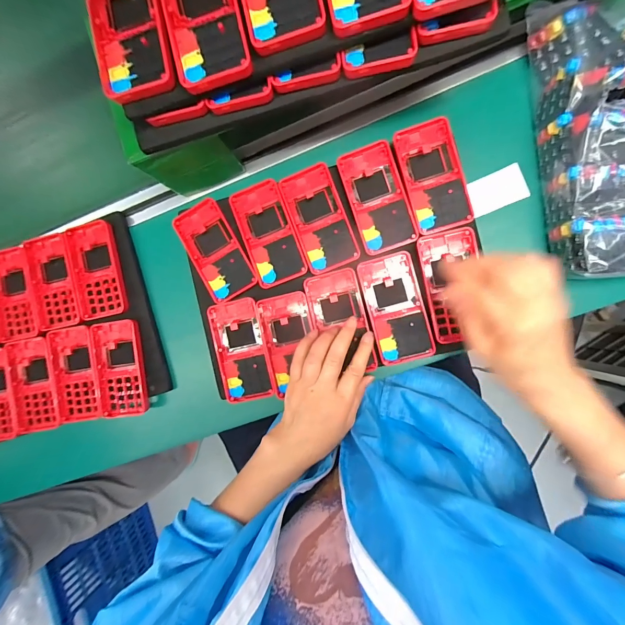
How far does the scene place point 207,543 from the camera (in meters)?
0.35

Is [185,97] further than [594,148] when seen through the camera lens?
No

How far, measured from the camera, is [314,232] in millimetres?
388

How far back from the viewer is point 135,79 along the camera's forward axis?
0.29m

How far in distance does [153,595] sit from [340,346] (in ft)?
0.96

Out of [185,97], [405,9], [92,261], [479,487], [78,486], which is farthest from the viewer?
[78,486]

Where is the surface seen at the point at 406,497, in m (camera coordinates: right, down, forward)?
(0.077, 0.150, 0.267)

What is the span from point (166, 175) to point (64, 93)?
20.41 inches

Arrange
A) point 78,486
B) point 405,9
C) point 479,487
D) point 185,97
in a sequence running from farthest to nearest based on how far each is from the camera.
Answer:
1. point 78,486
2. point 479,487
3. point 185,97
4. point 405,9

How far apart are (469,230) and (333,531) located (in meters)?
0.33

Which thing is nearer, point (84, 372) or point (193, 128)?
point (193, 128)

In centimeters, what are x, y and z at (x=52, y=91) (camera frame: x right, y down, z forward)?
(-50.1, -42.7, 63.1)

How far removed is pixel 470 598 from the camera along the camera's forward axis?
0.19 meters

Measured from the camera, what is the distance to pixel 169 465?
1052 mm

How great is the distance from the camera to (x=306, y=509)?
302 mm

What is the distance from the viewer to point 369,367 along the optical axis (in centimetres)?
37.3

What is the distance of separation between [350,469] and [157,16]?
44.3cm

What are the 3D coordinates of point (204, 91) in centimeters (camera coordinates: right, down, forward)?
(-9.3, -19.0, 28.2)

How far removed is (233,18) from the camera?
26.8cm

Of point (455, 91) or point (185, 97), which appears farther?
point (455, 91)

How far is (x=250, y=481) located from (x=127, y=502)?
0.78m

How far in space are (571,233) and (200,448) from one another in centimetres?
129.0

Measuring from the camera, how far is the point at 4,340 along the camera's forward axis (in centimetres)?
44.2
